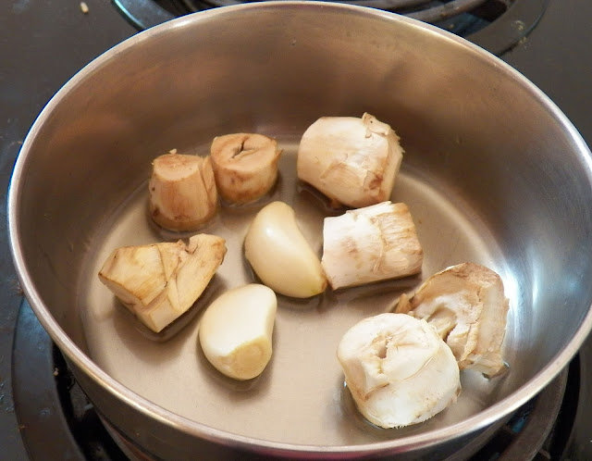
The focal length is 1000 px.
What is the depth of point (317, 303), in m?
0.352
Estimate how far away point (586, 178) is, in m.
0.333
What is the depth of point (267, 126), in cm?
40.5
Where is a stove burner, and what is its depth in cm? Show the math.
Pixel: (91, 441)
Endpoints: (17, 399), (572, 427)
Size in the image = sqrt((572 - 17)^2 + (427 - 399)^2) = 556 px
Actual size ≈ 17.5 cm
Depth = focal length * actual size / size in the image = 1000 * 17.5 / 556 = 31.5 cm
